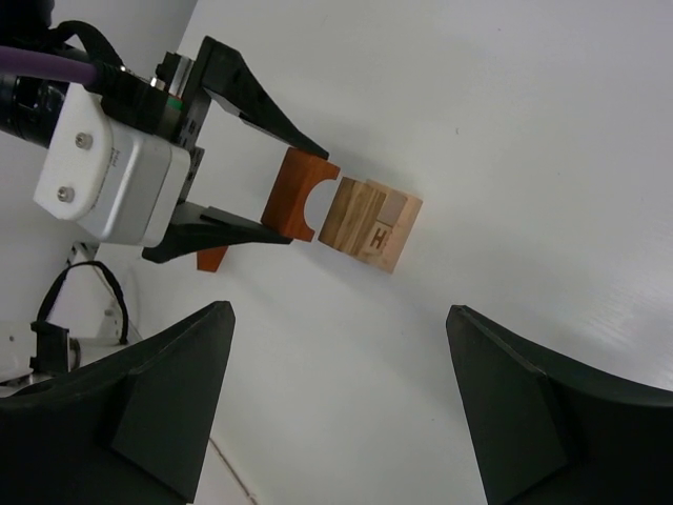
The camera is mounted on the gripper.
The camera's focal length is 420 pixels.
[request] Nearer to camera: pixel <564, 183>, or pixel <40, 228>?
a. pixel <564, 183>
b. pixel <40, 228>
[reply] a. pixel <564, 183>
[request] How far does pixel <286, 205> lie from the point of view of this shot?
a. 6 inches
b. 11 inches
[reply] b. 11 inches
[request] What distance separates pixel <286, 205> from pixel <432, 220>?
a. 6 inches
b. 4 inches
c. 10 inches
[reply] a. 6 inches
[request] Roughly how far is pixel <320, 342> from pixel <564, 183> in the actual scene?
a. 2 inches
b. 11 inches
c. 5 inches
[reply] b. 11 inches
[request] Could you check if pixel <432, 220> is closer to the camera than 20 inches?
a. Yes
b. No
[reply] a. Yes
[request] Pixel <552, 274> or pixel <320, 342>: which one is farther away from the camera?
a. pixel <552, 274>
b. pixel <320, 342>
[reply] b. pixel <320, 342>
